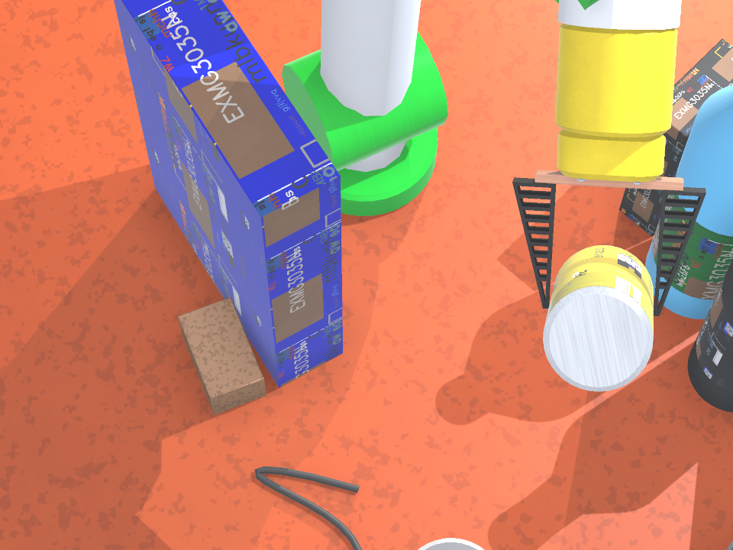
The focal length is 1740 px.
Need depth of the can at <600, 319> from the camera. I need it in feet.
~3.4 feet.
Need depth of the box at <222, 356> from the camera. I need it in feet.
~4.6 feet.
Need depth of point <424, 413> from the camera. I need it in feet.
~4.6 feet.
Need depth of point <94, 11> from the camera. I need it in feet.
~5.2 feet.
